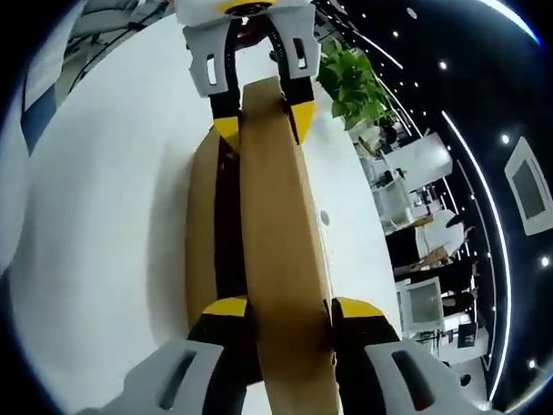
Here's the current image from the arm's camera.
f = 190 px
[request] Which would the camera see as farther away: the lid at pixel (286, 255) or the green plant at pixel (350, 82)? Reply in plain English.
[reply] The green plant is more distant.
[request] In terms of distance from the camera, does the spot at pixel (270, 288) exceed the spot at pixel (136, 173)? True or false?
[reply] false
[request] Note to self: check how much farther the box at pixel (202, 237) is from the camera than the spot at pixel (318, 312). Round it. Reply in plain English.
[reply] 0.08 meters more distance.
